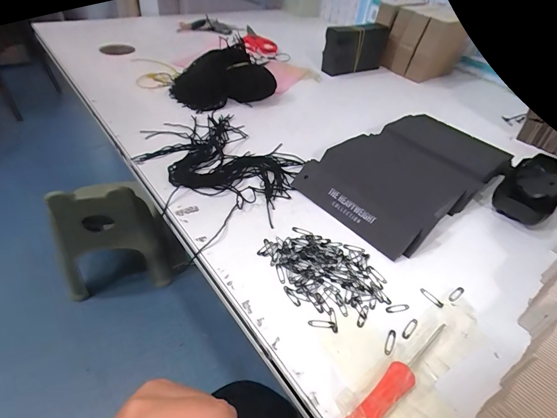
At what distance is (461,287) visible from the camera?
26.0 centimetres

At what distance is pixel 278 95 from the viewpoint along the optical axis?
1.572 ft

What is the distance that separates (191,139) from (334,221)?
0.189m

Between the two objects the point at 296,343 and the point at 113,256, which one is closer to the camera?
the point at 296,343

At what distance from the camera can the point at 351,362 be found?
0.681 feet

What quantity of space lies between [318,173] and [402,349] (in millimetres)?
176

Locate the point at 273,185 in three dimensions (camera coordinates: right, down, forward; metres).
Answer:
(-0.005, -0.024, 0.324)

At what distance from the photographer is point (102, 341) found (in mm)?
1046

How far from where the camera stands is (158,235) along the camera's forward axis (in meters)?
0.934

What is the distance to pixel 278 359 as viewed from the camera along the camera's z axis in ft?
0.674

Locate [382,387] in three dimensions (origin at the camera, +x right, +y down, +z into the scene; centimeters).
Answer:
(6.3, 10.8, 19.2)

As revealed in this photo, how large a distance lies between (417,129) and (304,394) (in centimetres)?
34.9

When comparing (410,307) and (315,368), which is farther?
(410,307)

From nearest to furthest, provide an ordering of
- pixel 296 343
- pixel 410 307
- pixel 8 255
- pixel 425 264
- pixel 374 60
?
pixel 296 343, pixel 410 307, pixel 425 264, pixel 374 60, pixel 8 255

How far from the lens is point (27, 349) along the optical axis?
0.996m

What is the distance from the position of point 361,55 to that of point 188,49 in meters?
0.345

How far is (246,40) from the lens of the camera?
0.636m

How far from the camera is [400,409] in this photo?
190mm

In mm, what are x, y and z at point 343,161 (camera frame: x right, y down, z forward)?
(68, -50, 335)

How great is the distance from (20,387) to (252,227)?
1176mm

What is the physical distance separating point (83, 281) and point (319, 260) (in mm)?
956

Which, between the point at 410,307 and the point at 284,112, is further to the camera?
the point at 284,112

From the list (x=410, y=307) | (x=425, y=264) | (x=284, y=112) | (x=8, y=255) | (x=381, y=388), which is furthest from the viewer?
(x=8, y=255)
